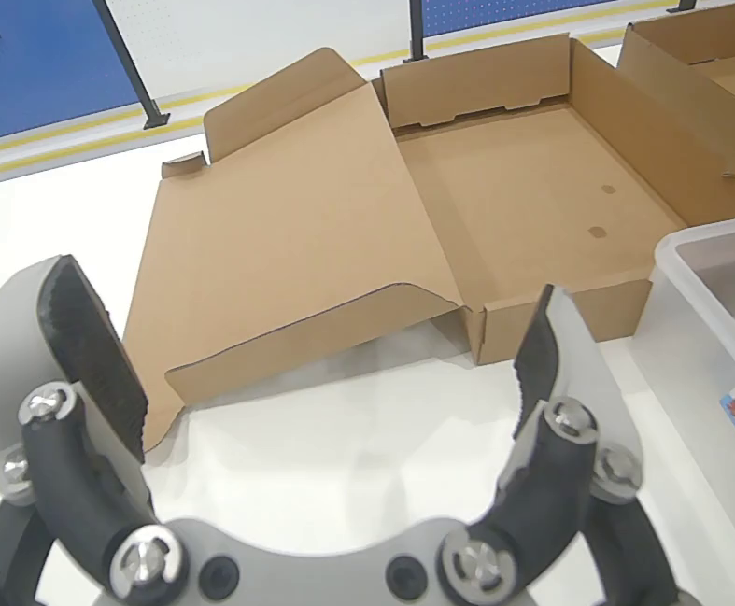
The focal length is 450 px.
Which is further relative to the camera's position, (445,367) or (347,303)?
(445,367)

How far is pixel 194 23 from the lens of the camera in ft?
6.620

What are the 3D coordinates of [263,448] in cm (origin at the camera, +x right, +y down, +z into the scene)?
(-7.0, 9.8, 30.4)

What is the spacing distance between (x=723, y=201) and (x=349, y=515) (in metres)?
0.344

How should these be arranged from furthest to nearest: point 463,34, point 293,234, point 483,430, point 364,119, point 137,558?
1. point 463,34
2. point 364,119
3. point 293,234
4. point 483,430
5. point 137,558

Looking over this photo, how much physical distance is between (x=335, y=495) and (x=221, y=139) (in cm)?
39.0

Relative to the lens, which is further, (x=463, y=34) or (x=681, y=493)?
(x=463, y=34)

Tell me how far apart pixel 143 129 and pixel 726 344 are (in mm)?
2670

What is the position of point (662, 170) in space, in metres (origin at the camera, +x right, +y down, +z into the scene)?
(0.250, -0.113, 0.392)

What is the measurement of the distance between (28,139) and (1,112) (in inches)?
8.51

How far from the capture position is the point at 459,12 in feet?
7.271

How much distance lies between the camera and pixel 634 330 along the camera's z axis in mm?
316

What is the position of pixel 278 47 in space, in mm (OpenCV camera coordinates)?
(-453, -1337, 2186)

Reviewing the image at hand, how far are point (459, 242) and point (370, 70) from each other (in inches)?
87.80

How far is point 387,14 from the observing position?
2159 mm

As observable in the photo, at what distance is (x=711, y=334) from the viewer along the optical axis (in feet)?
0.747

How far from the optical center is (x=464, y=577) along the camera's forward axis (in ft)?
0.211

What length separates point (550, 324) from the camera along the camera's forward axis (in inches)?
4.38

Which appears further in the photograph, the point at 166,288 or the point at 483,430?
the point at 166,288

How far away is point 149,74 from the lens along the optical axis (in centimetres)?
216.7

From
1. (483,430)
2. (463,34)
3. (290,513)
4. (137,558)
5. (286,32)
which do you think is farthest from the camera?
(463,34)

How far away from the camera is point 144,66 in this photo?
213.1 centimetres

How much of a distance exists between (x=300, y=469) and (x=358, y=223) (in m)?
0.180
